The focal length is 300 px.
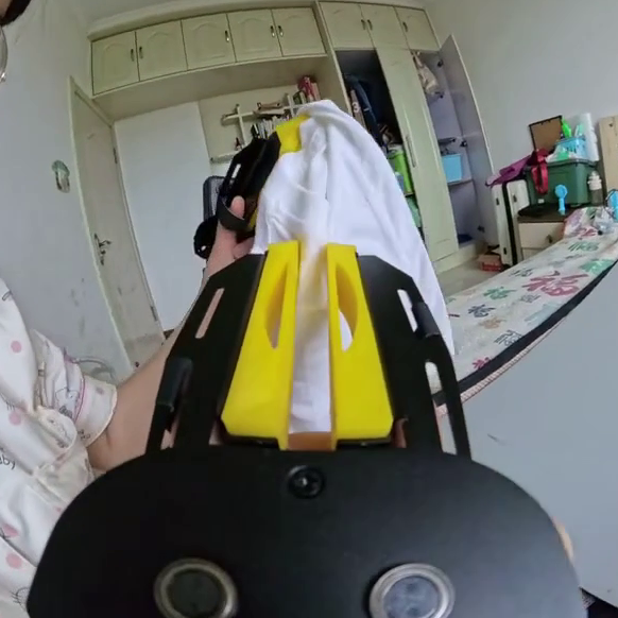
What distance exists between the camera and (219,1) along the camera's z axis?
2.952m

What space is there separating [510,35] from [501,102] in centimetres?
114.4

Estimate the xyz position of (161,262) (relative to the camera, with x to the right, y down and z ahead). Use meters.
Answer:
(-2.689, -0.765, 5.107)

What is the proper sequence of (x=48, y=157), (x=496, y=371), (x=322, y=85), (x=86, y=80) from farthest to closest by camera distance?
(x=322, y=85), (x=86, y=80), (x=48, y=157), (x=496, y=371)

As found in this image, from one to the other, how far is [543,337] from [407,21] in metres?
6.058

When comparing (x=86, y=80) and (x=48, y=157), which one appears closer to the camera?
(x=48, y=157)

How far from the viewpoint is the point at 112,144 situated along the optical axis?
4140 millimetres

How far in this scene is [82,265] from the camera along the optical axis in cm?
284.9

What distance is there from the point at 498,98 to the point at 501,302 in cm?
441.6

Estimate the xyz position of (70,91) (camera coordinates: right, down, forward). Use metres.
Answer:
(-3.154, -2.624, 2.485)

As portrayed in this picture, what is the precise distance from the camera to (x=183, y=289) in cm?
532.8

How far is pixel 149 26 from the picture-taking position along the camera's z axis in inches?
116.69

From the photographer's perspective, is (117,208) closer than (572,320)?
No

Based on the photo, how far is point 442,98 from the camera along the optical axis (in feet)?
14.793

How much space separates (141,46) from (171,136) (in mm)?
1716

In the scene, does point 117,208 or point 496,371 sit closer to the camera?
point 496,371

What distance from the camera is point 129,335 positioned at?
383.0 cm

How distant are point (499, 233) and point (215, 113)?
17.177 ft

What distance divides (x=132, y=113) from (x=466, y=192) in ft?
21.179

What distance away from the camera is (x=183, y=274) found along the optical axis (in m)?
5.260

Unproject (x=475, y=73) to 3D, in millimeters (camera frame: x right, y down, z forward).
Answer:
(2934, -3892, 3682)

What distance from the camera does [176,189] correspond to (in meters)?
4.812

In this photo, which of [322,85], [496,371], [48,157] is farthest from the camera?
[322,85]
